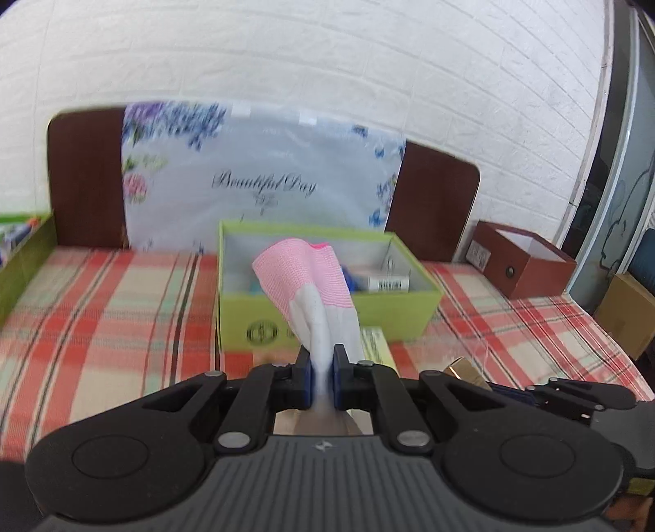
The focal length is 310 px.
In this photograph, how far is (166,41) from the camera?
0.326 metres

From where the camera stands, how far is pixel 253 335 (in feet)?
1.093

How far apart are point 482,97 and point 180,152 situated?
61.0 cm

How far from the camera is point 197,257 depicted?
1.634ft

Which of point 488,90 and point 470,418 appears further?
point 488,90

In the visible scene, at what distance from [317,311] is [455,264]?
0.676 metres

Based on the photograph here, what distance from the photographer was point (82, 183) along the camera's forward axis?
388 mm

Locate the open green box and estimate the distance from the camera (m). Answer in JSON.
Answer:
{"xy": [245, 310], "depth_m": 0.308}

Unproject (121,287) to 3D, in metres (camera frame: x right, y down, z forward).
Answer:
(-0.303, 0.016, 0.385)

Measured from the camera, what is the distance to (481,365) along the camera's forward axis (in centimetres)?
40.6

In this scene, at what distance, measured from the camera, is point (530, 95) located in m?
0.523

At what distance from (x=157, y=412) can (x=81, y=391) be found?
290 millimetres

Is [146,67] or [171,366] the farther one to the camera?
[146,67]

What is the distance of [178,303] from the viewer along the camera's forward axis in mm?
388

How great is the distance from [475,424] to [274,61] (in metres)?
0.524

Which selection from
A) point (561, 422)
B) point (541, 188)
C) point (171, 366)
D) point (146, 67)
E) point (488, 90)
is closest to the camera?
point (561, 422)

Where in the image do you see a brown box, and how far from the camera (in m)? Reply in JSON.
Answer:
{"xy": [528, 269], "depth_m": 0.545}

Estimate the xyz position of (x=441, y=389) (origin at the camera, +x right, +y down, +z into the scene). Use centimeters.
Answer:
(3.6, 3.5, 8.3)

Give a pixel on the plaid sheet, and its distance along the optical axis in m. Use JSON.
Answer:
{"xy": [102, 307], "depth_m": 0.341}

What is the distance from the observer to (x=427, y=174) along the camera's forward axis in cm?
56.0
